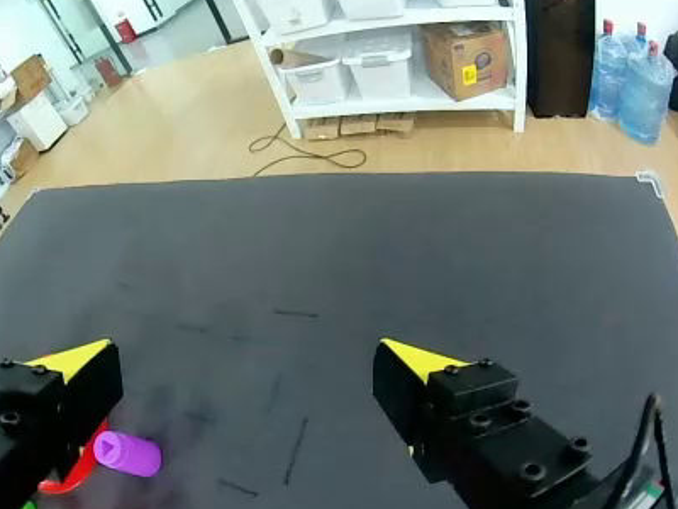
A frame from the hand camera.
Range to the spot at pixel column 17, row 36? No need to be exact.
~244 centimeters.

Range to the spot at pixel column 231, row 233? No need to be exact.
~40 centimeters.

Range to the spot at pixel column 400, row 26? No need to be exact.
~137 centimeters.

